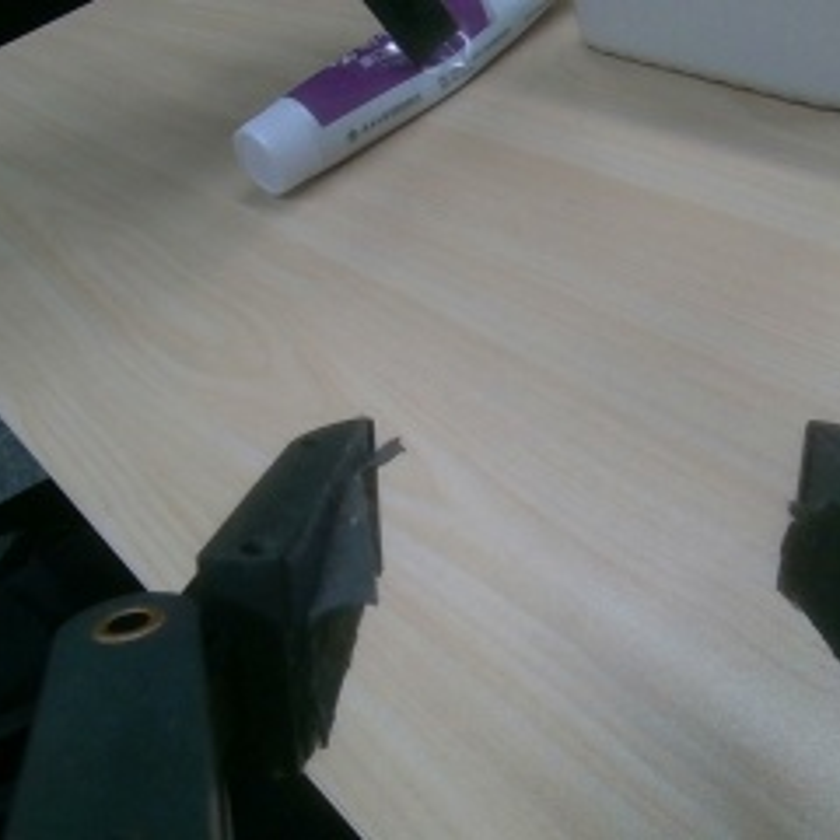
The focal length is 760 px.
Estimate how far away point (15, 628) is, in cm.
30.6
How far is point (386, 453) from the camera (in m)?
0.197
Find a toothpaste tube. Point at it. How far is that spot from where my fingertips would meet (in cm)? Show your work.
Where the fingertips would meet: at (576, 478), depth ~ 11.2 cm
Toothpaste tube: at (376, 89), depth ~ 29.3 cm
Forward = object depth - fingertip depth = 29.3 - 11.2 = 18.1 cm
Right of the fingertips ~ -6.3 cm
Down from the fingertips ~ -13.7 cm
Straight-line distance = sqrt(forward**2 + right**2 + down**2) = sqrt(18.1**2 + (-6.3)**2 + (-13.7)**2) = 23.6 cm
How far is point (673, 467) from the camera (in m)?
0.183
